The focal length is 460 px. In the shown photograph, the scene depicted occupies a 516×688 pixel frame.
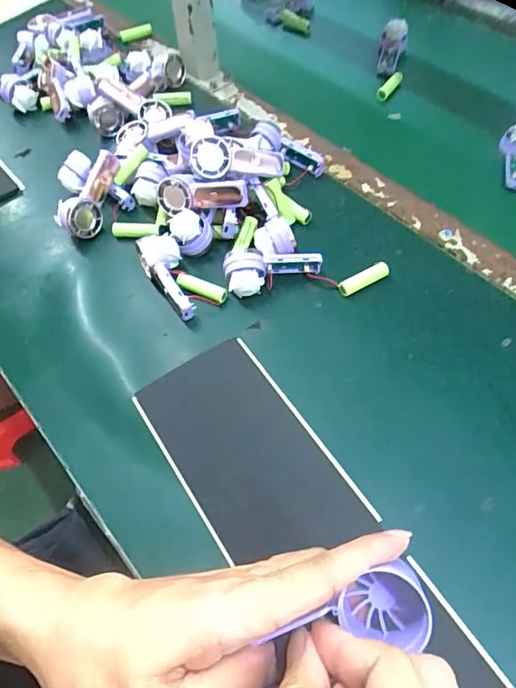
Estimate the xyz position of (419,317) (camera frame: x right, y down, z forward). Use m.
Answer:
(0.150, -0.024, 0.429)

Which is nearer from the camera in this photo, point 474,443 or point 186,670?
point 186,670

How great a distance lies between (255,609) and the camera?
0.641 feet

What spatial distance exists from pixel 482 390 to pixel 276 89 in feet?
2.390

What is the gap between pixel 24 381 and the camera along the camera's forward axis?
0.407 metres

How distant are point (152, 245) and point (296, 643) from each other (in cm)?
36.6

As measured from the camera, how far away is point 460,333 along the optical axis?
41.9 cm

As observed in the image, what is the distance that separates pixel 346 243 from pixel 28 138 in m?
0.471

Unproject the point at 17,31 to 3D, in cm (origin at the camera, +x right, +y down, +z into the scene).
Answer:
(-37.0, -48.0, 71.1)

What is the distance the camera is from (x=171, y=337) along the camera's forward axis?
0.439m

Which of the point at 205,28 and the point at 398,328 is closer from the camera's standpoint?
the point at 398,328

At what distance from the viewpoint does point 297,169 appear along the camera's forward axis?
0.543m

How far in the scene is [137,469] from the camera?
1.182ft

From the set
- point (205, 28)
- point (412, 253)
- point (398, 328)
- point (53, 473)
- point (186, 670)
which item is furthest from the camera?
point (53, 473)

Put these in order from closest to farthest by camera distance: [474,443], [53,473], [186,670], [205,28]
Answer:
1. [186,670]
2. [474,443]
3. [205,28]
4. [53,473]

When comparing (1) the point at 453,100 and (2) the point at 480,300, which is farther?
(1) the point at 453,100

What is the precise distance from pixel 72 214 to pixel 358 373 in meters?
0.339

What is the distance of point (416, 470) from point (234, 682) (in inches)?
8.45

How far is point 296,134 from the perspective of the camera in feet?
1.884

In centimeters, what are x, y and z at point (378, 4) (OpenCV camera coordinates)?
(20.2, -57.1, 77.8)

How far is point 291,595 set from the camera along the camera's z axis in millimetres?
199

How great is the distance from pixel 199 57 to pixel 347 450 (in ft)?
1.871

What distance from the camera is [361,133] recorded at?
769mm
